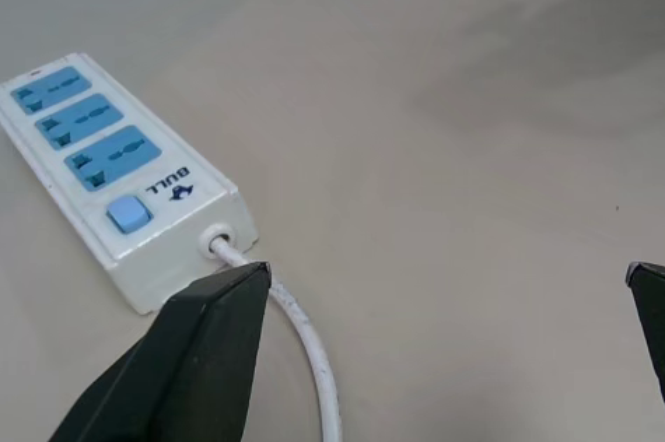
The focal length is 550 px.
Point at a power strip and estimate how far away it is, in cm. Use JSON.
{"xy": [144, 200], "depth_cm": 21.0}
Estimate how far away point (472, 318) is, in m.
0.202
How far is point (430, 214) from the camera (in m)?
0.238
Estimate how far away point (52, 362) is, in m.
0.204
